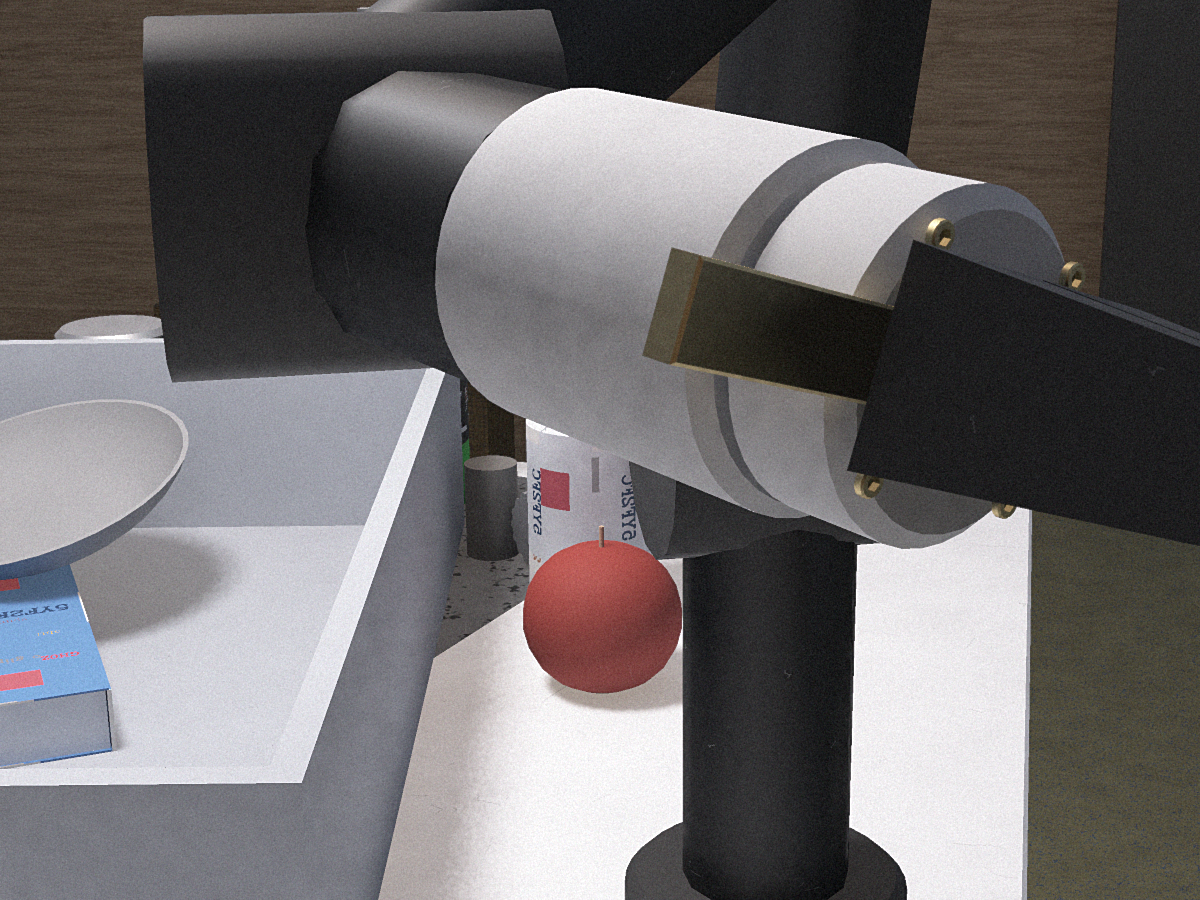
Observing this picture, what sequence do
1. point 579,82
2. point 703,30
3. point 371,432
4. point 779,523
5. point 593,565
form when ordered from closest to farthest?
point 579,82 → point 703,30 → point 779,523 → point 593,565 → point 371,432

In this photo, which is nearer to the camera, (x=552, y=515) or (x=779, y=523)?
(x=779, y=523)

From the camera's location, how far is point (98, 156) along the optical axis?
373.3cm

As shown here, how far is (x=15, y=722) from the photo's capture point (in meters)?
0.807

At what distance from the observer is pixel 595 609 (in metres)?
0.851

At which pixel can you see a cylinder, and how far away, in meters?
(490,507), 1.064 meters

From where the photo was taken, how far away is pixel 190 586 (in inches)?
40.53

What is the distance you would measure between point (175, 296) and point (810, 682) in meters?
0.309

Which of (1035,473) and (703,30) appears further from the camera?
(703,30)

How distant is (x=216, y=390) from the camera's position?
110.7 centimetres

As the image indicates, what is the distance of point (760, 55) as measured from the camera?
508 millimetres

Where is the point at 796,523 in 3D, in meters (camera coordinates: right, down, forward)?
(0.063, 0.023, 0.582)

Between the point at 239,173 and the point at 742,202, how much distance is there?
0.395ft

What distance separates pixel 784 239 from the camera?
0.877 feet

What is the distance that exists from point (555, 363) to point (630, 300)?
0.077 ft

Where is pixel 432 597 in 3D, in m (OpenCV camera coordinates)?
(-0.085, 0.075, 0.930)

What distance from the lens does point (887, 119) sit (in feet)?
1.697

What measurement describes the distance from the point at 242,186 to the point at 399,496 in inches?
17.81
